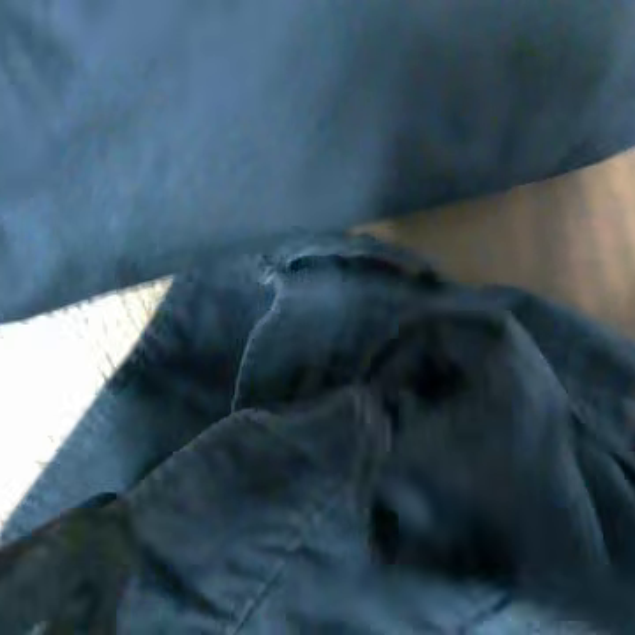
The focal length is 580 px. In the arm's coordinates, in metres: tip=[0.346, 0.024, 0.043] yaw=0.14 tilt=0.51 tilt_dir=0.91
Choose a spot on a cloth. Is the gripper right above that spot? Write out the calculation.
Cloth: pixel (353, 399)
Going straight down, the gripper lands at: (324, 435)
Error right in the picture ≈ 0.008 m
Error up in the picture ≈ 0.008 m
Picture right, in the arm's axes = (cos(yaw), sin(yaw)) = (cos(0.14), sin(0.14)) = (0.990, 0.140)
Picture up, in the arm's axes = (-sin(yaw), cos(yaw)) = (-0.140, 0.990)
Move = error right * picture right + error up * picture up = 0.008 * (0.990, 0.140) + 0.008 * (-0.140, 0.990) = (0.007, 0.009) m
Target = tip + move = (0.346, 0.024) + (0.007, 0.009) = (0.353, 0.033) m
Distance to move = sqrt(0.007^2 + 0.009^2) = 0.011 m
Lined up (within 0.02 m)? 0.011 < 0.02, so yes
